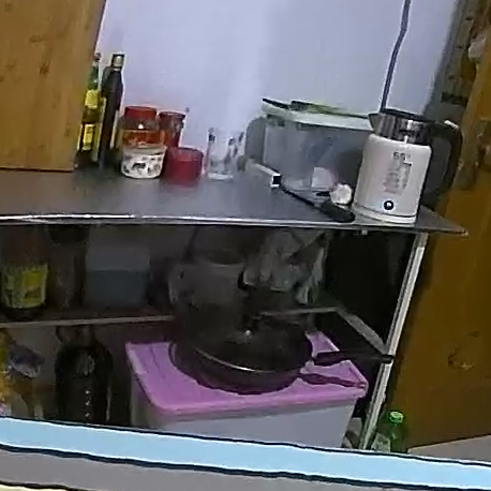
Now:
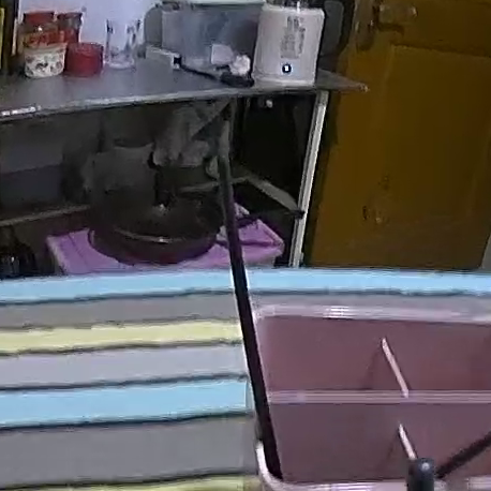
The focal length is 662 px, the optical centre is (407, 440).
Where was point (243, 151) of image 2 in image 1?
[334, 278]
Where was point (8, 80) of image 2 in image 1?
[102, 175]
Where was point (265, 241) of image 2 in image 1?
[349, 380]
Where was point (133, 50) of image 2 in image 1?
[233, 163]
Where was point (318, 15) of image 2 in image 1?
[425, 152]
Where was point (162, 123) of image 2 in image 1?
[256, 244]
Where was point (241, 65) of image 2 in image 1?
[342, 195]
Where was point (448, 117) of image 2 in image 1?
out of view
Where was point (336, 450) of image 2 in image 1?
out of view
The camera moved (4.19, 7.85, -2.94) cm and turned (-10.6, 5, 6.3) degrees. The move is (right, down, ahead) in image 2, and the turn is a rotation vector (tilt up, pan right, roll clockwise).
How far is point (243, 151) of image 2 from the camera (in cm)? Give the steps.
Same point in image 1: (334, 278)
Lens distortion: too large to triangulate
Depth ≈ 166.2 cm
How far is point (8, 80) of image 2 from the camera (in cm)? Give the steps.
Same point in image 1: (102, 175)
Lens distortion: too large to triangulate
Depth ≈ 105.9 cm
